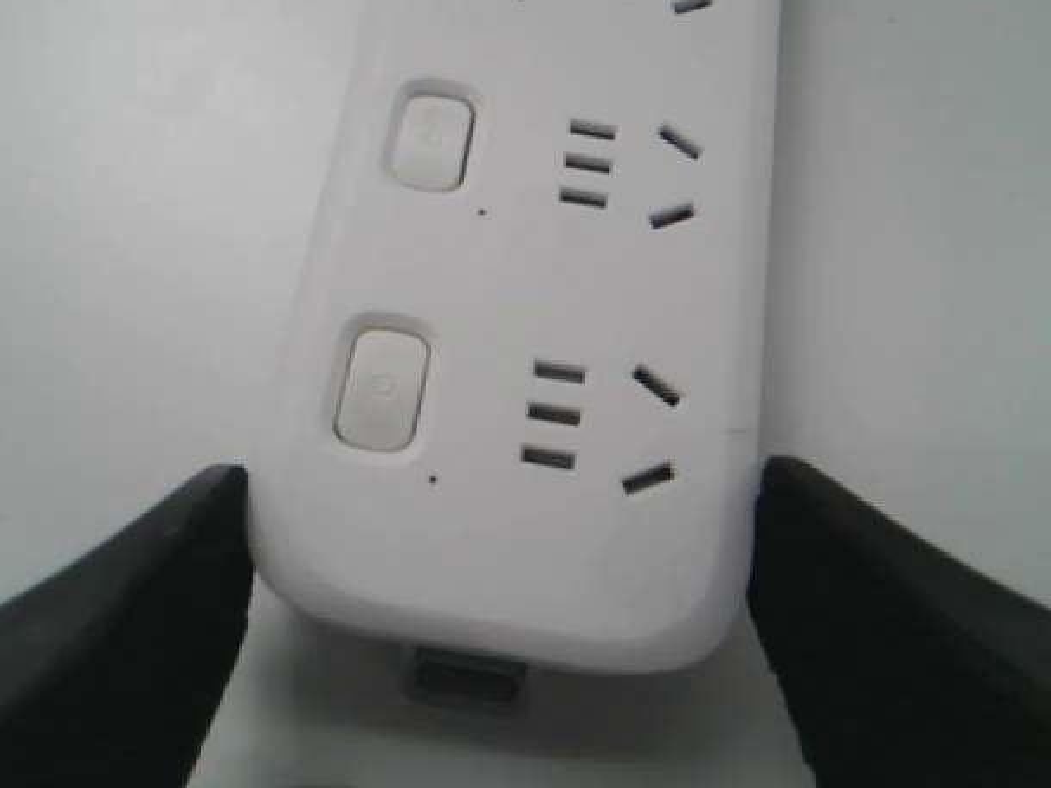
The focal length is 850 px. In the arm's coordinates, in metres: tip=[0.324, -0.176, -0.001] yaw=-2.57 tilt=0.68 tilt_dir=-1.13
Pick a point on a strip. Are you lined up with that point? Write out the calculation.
Strip: pixel (515, 303)
Where the gripper would land if lowered straight down: (505, 561)
Offset right in the picture ≈ 0.000 m
Offset up in the picture ≈ 0.036 m
Picture right, in the arm's axes = (cos(yaw), sin(yaw)) = (cos(-2.57), sin(-2.57)) = (-0.841, -0.541)
Picture up, in the arm's axes = (-sin(yaw), cos(yaw)) = (0.541, -0.841)
Move = offset right · picture right + offset up · picture up = 0.000 · (-0.841, -0.541) + 0.036 · (0.541, -0.841) = (0.019, -0.030) m
New position = tip + move = (0.324, -0.176) + (0.019, -0.030) = (0.343, -0.206) m
Length of the move = √(0.019² + (-0.030)²) = 0.036 m
Lined up (within 0.02 m)? 0.036 ≥ 0.02, so no
